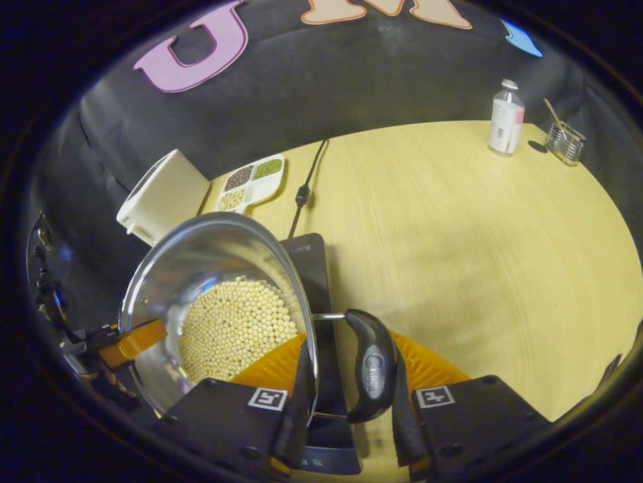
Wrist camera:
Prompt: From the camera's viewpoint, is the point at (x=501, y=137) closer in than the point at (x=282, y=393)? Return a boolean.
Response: False

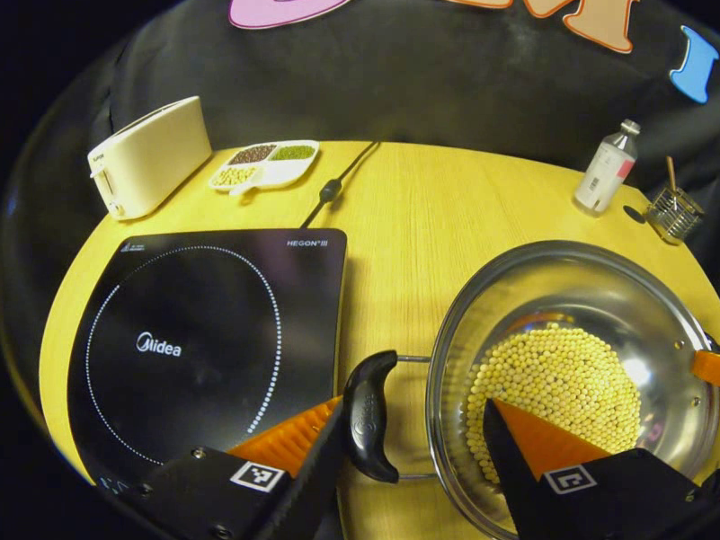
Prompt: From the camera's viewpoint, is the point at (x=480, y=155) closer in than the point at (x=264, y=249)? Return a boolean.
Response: False

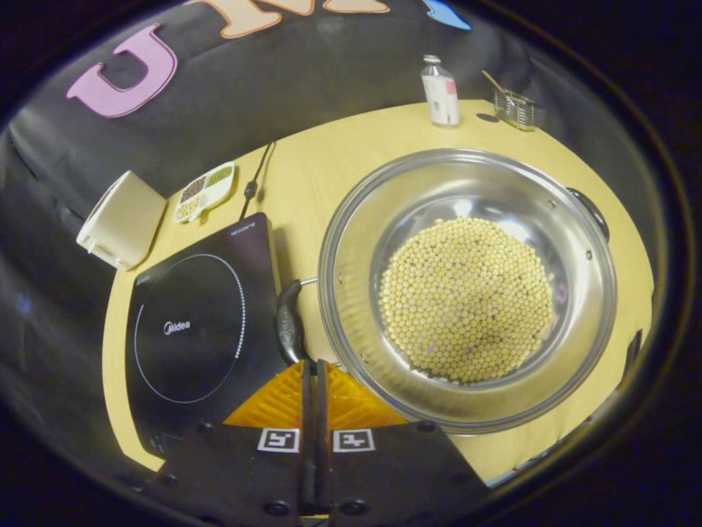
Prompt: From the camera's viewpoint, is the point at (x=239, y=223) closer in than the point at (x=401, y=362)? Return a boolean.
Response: False

